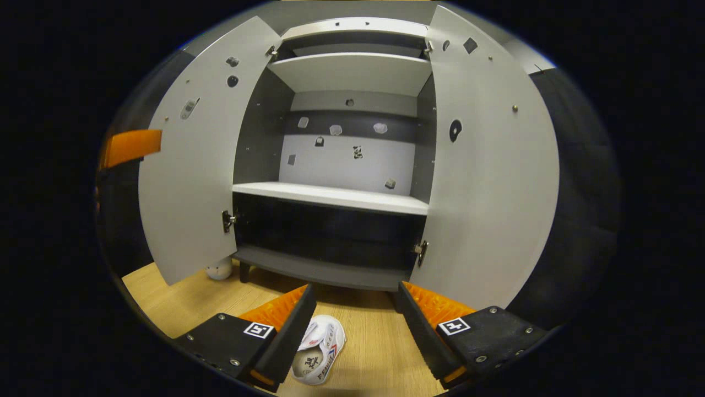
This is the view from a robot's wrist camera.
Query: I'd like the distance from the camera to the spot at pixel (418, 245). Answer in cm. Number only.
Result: 36.0
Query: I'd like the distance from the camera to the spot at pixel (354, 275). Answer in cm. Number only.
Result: 37.9
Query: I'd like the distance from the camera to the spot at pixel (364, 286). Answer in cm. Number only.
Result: 34.2
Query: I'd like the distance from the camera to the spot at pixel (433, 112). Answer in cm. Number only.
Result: 34.7
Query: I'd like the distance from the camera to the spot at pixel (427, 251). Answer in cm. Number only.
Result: 31.7
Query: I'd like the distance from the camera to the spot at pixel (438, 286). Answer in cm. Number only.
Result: 24.1
